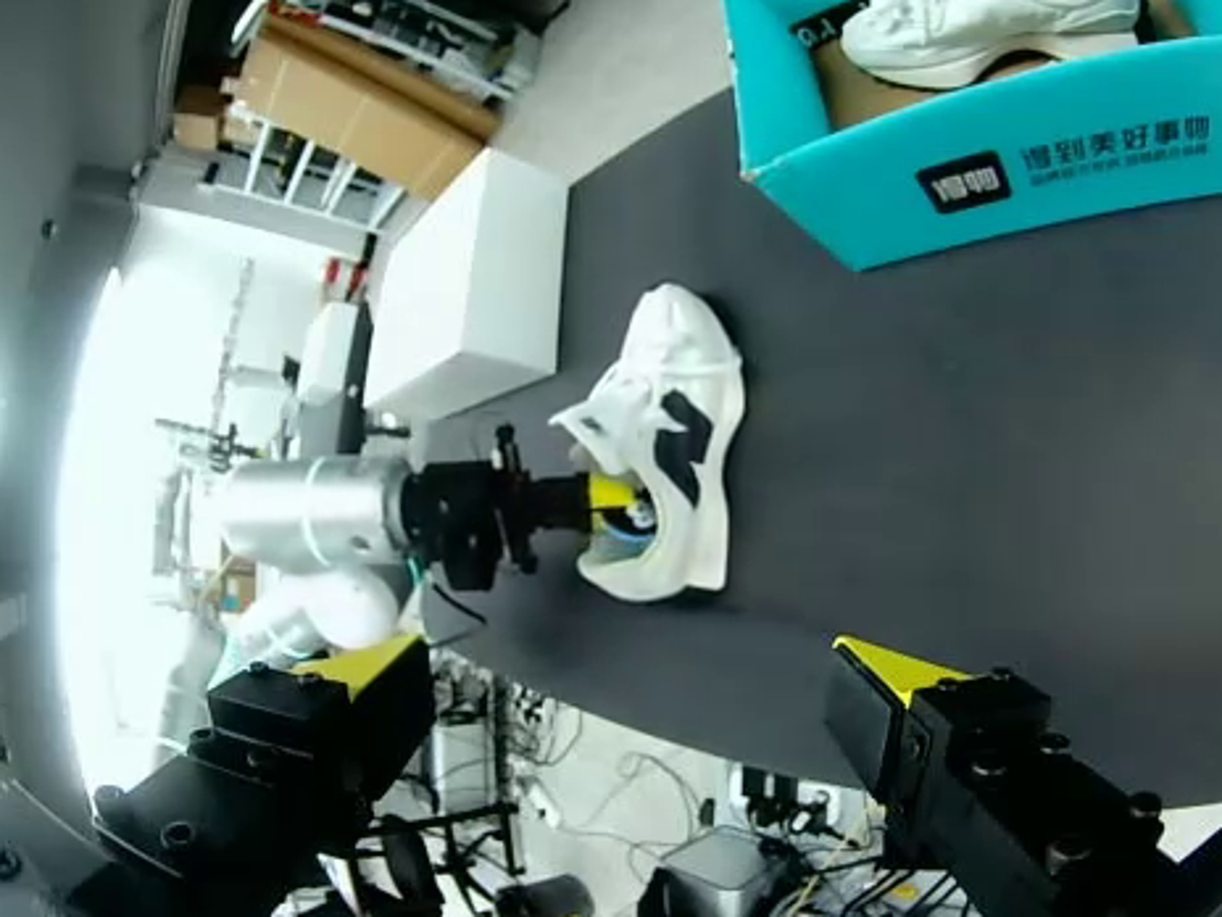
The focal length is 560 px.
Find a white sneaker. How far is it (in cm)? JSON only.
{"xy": [657, 422], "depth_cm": 45.0}
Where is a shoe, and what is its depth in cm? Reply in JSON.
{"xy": [902, 38], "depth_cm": 32.3}
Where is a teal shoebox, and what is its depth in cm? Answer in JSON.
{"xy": [896, 169], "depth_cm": 27.9}
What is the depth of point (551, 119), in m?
2.547
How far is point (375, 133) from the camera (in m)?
2.860
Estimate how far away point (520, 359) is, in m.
0.667
